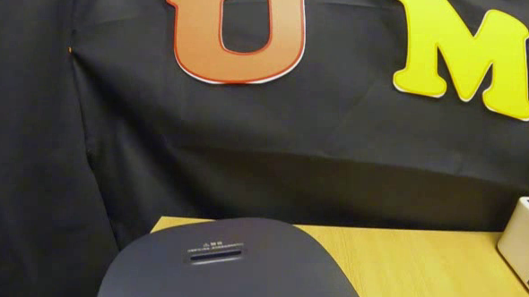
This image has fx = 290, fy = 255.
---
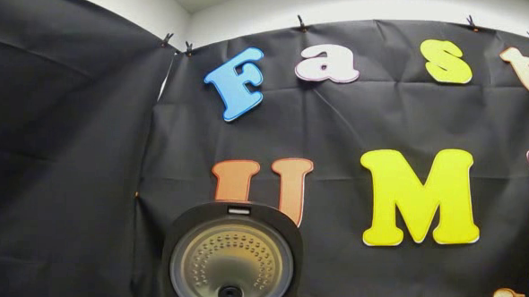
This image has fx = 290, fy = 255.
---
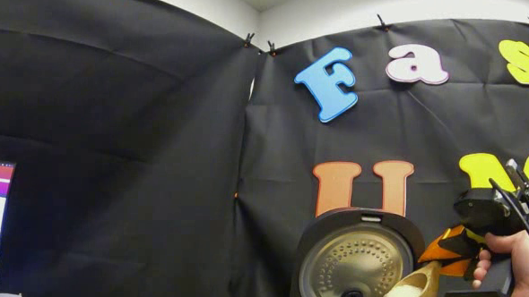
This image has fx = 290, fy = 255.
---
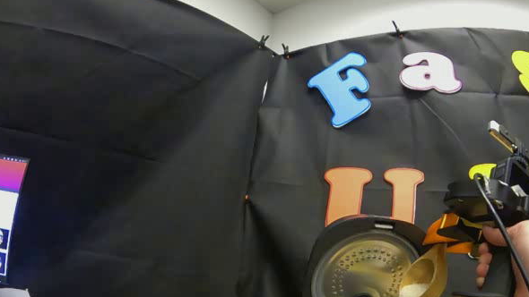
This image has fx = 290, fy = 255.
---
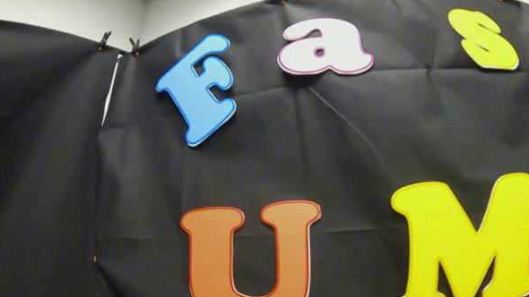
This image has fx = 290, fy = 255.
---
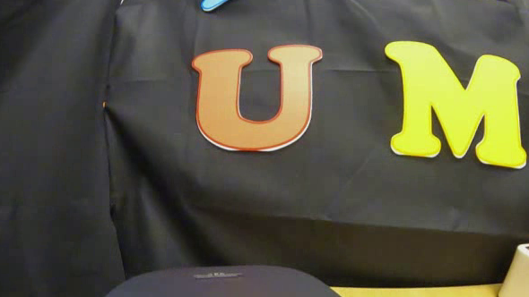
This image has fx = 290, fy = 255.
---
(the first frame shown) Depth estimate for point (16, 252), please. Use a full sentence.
Seen from the camera, point (16, 252) lies at a depth of 460 millimeters.
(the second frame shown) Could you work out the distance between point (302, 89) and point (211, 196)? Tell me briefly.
The distance from point (302, 89) to point (211, 196) is 519 millimeters.
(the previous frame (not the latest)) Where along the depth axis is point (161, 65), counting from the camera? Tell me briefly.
Point (161, 65) has a depth from the camera of 879 millimeters.
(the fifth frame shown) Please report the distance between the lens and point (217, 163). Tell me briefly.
Judging by eye, point (217, 163) is 675 millimeters from the camera.
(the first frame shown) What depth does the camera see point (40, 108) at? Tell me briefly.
Point (40, 108) lies at roughly 531 millimeters from the camera.
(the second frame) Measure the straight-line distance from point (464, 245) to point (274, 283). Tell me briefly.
Going straight from point (464, 245) to point (274, 283) covers 536 millimeters.
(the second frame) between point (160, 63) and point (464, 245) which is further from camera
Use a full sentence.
Between point (160, 63) and point (464, 245), the one lying at greater depth is point (160, 63).
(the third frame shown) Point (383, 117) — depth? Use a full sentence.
Relative to the camera, point (383, 117) sits at a depth of 892 millimeters.
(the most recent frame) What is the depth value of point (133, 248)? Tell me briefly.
Along the camera's viewing axis, point (133, 248) is 708 millimeters out.
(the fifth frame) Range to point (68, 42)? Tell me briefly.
Point (68, 42) is at a depth of 736 millimeters.
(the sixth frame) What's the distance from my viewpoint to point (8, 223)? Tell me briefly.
Point (8, 223) has a depth from the camera of 459 millimeters.
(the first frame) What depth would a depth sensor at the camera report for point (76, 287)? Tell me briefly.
From the lens, point (76, 287) is about 587 millimeters away.
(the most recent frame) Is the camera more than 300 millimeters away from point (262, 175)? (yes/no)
yes
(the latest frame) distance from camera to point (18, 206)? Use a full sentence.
The distance between the camera and point (18, 206) comes out to 489 millimeters.
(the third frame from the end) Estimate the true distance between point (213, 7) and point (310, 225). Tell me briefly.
Point (213, 7) and point (310, 225) are 1808 millimeters apart.
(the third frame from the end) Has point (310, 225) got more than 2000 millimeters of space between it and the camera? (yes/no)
no
